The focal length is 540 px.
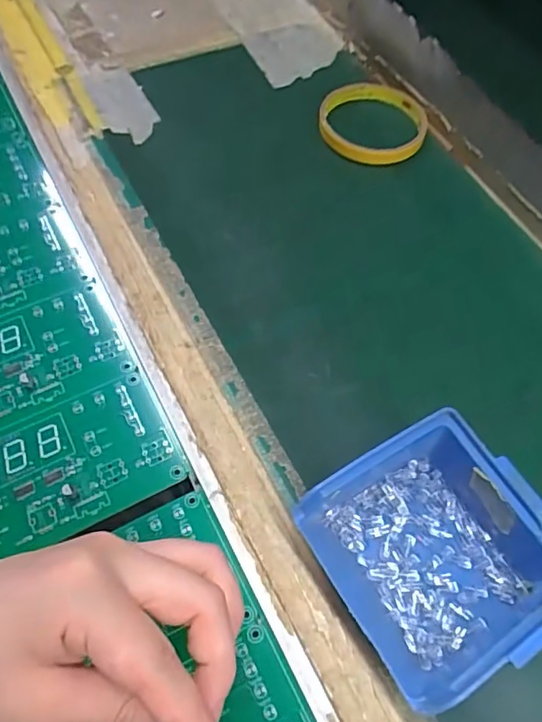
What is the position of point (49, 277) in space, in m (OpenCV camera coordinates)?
(-0.149, -0.055, 0.381)

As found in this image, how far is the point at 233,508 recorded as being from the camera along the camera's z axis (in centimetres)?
28.5

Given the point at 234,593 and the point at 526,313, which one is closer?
the point at 234,593

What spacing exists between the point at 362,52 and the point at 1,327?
0.366m

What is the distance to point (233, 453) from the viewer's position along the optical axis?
0.299m

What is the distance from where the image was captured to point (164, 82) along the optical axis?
19.00 inches

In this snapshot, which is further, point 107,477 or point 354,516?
point 107,477

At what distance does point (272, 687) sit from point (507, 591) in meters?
0.125

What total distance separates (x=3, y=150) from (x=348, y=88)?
0.278m

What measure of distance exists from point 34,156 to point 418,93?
303 millimetres

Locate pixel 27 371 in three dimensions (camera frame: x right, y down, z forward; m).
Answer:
(-0.149, 0.008, 0.343)

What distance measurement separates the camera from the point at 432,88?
409 mm

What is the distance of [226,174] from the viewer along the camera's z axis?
43.2 cm

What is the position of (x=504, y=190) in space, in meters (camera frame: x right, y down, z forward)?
(0.168, -0.122, 0.387)

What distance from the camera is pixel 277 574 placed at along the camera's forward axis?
26.7 cm

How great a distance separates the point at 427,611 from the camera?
0.827ft

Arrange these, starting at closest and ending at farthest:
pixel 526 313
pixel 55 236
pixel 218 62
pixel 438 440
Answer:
1. pixel 438 440
2. pixel 526 313
3. pixel 55 236
4. pixel 218 62

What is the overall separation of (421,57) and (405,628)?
1.306 feet

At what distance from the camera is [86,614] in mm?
168

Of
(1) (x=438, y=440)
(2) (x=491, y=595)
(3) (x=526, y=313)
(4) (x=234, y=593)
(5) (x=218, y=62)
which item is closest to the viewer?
(4) (x=234, y=593)

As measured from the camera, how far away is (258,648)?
0.850 ft

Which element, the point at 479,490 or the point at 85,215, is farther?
the point at 85,215

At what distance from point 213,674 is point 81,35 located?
0.552 metres
